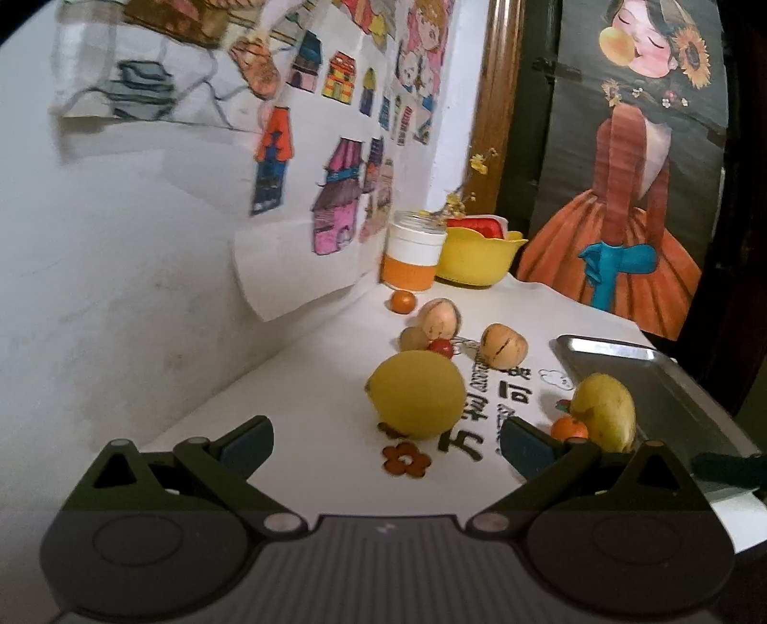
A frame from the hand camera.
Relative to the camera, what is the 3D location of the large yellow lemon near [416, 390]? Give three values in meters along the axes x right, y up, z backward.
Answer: (0.018, -0.035, -0.212)
